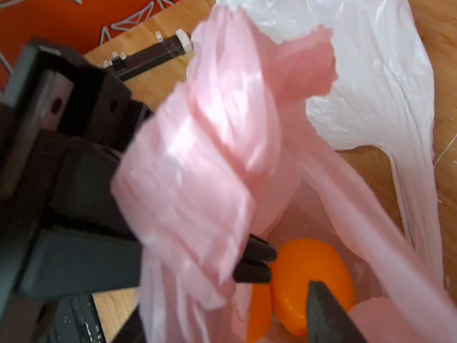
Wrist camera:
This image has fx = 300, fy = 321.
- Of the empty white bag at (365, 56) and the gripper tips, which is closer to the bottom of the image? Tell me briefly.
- The gripper tips are closer to the bottom edge than the empty white bag at (365, 56).
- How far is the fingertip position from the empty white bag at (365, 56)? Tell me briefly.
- 36.8 centimeters.
